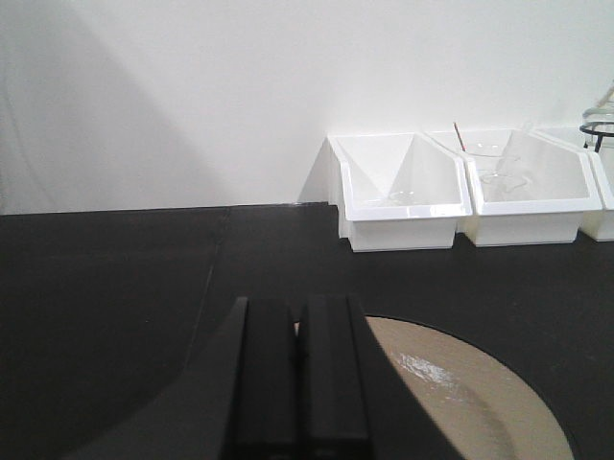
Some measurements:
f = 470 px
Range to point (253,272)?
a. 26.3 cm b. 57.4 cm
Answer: b. 57.4 cm
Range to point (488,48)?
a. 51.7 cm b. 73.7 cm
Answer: b. 73.7 cm
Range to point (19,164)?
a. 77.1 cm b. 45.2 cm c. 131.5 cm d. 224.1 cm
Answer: a. 77.1 cm
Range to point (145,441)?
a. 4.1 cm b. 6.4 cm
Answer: b. 6.4 cm
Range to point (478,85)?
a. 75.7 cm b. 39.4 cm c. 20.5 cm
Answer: a. 75.7 cm
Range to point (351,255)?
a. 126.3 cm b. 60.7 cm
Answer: b. 60.7 cm
